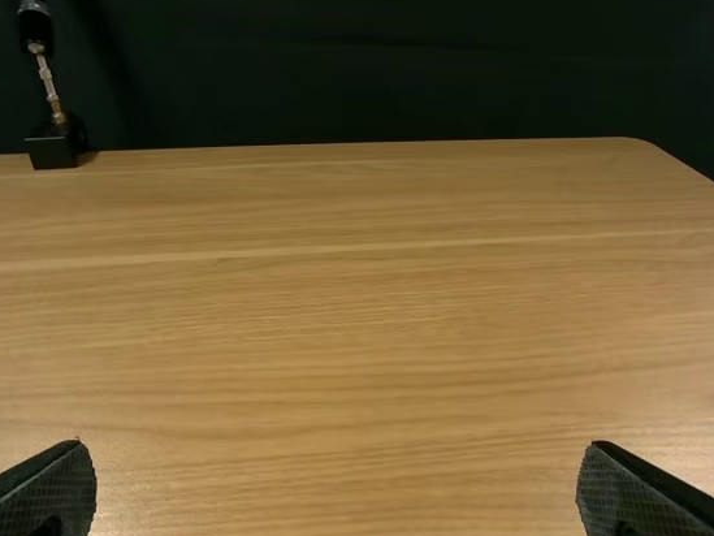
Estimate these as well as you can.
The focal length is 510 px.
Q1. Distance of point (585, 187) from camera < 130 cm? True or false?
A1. True.

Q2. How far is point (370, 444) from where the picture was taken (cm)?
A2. Around 26.4 cm.

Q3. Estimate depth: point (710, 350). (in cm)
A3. Roughly 33.5 cm.

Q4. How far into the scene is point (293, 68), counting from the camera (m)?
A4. About 0.630 m.

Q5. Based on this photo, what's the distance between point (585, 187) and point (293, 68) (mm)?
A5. Around 369 mm, point to point.

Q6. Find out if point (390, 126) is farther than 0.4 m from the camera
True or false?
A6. True.

